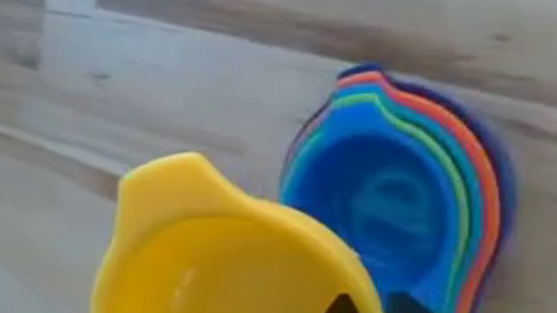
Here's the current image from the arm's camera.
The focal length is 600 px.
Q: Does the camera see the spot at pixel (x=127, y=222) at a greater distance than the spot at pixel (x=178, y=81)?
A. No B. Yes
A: A. No
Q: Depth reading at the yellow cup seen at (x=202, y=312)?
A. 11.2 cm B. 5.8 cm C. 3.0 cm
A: A. 11.2 cm
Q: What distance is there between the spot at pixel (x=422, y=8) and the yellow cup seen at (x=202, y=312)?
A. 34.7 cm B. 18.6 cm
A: B. 18.6 cm
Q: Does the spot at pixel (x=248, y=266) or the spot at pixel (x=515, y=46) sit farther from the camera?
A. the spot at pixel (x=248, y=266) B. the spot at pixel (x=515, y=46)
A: B. the spot at pixel (x=515, y=46)
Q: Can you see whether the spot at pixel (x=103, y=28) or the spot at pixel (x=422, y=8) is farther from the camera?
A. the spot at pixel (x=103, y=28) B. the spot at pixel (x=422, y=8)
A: A. the spot at pixel (x=103, y=28)
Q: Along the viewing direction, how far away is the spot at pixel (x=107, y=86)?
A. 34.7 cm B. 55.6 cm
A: A. 34.7 cm
